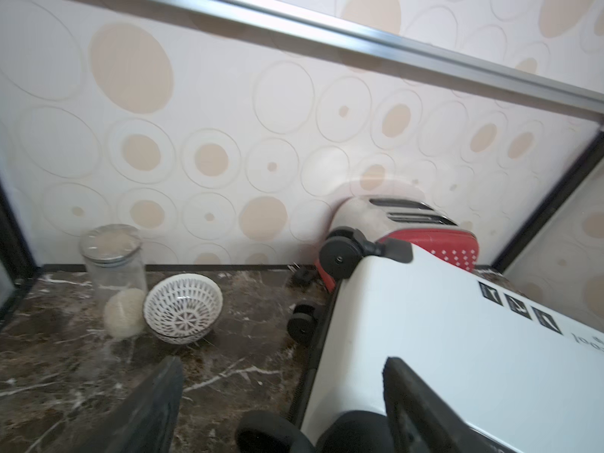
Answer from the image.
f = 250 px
1. Estimate the distance from the camera to pixel (14, 188). Report lengths in inches.
14.5
2. Check whether pixel (30, 374) lies at a greater depth than pixel (52, 293).
no
3. i need the depth for pixel (473, 99)
Report lengths in inches.
20.4
4. Of pixel (448, 288) and pixel (336, 174), which has the smaller depth?
pixel (448, 288)
5. Checking: how far is pixel (270, 207) from my camera right now in inches?
20.7
6. Pixel (14, 188) from pixel (448, 288), distance in inches?
24.7
